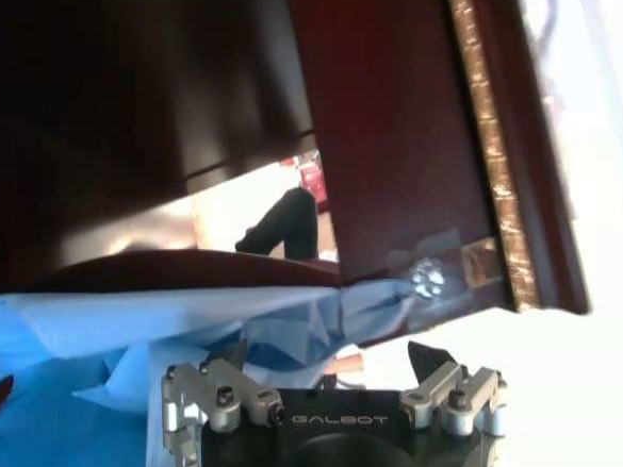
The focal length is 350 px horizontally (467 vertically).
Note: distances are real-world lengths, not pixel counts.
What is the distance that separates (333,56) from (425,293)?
172 mm

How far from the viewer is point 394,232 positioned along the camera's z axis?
29.3cm

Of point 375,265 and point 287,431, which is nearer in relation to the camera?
point 287,431

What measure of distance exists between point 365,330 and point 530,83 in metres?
0.195

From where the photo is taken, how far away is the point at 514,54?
0.273 meters

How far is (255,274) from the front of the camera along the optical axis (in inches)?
11.17

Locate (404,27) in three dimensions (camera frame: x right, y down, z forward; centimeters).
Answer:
(8.0, -13.4, 30.1)

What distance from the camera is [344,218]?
297mm

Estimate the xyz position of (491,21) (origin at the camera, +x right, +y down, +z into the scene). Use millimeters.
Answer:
(145, -129, 280)

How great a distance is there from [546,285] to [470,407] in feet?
0.590

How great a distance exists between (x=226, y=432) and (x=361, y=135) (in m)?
0.223

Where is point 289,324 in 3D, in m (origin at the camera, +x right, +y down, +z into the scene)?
(-0.017, 0.050, 0.254)

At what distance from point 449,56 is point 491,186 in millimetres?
90

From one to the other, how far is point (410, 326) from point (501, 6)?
205 mm

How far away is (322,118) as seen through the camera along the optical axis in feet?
1.003

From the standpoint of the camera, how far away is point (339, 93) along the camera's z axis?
0.305 metres

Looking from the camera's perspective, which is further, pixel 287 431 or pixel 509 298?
pixel 509 298

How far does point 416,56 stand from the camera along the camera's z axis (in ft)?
0.979

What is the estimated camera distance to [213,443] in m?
0.123

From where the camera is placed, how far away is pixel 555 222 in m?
0.263
